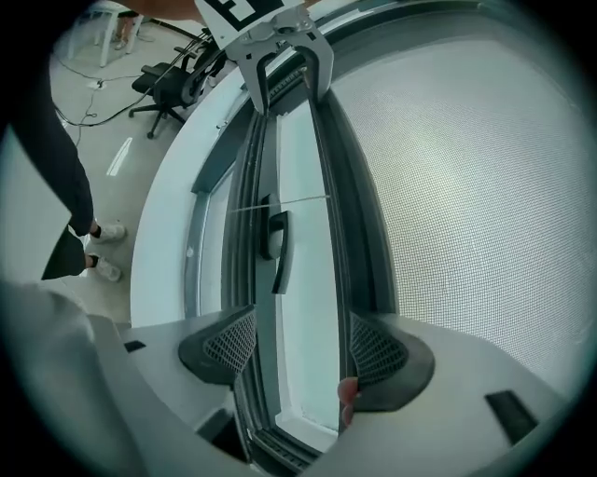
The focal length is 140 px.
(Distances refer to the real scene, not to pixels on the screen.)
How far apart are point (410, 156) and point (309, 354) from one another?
0.320 m

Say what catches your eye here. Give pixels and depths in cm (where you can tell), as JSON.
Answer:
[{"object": "bar", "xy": [350, 214], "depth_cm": 11.0}, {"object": "office chair", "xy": [173, 84]}]

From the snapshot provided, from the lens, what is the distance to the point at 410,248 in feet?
0.434

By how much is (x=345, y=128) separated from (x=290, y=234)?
15.1 centimetres

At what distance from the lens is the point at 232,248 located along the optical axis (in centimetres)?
21.8

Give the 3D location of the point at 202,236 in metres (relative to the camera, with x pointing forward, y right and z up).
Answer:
(0.714, -0.562, 0.014)

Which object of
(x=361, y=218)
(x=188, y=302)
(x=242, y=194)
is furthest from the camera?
(x=188, y=302)

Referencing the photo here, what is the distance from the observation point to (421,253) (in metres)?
0.124

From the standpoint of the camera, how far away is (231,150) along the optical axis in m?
0.518

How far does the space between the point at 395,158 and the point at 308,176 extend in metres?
0.148

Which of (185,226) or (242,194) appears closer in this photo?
(242,194)

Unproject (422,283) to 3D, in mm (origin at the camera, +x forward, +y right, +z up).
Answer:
(119, 129, -48)

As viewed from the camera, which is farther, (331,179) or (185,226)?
(185,226)

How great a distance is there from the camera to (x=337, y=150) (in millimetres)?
122

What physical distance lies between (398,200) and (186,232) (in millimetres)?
946

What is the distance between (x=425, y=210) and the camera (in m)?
0.126

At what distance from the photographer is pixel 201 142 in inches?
30.49

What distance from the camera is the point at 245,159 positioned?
0.264m
